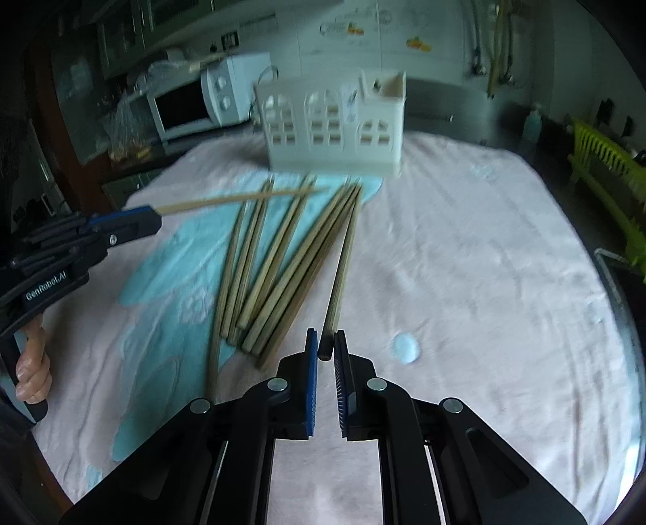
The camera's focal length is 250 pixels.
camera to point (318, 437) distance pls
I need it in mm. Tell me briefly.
Estimated at 124mm.
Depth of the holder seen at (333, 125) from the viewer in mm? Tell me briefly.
269mm, roughly.
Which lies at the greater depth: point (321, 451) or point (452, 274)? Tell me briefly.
Point (452, 274).
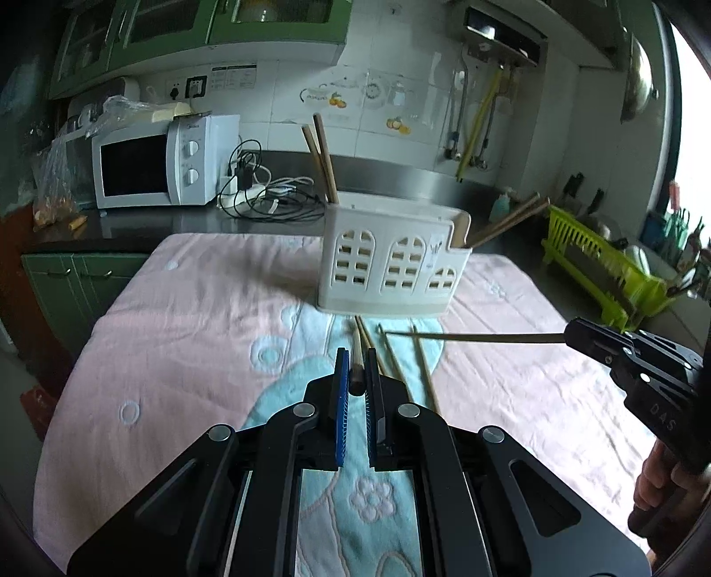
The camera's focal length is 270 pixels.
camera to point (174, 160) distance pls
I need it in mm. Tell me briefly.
Estimated at 520mm.
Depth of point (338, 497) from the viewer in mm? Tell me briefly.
169mm, roughly.
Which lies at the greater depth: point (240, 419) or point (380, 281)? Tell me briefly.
Point (380, 281).
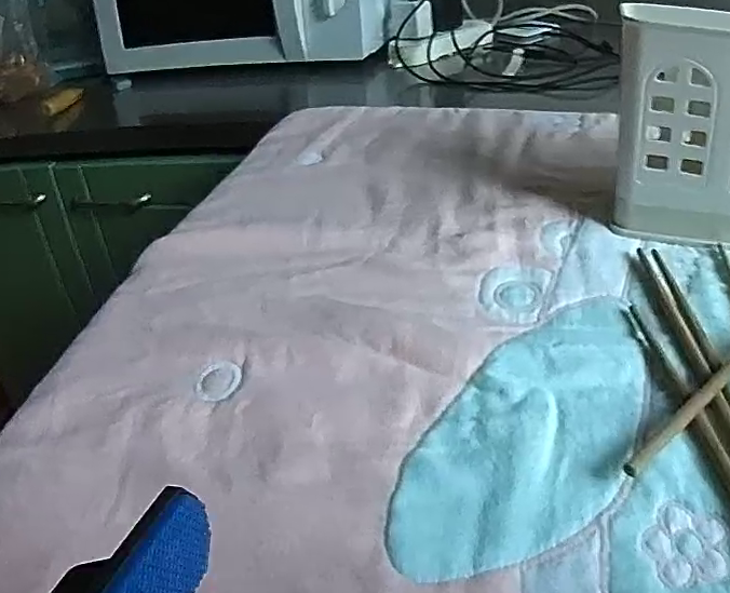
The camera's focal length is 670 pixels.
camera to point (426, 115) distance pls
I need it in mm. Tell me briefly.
Estimated at 616mm.
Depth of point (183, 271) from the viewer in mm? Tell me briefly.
428mm, roughly.
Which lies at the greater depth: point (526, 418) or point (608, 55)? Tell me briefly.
Point (608, 55).
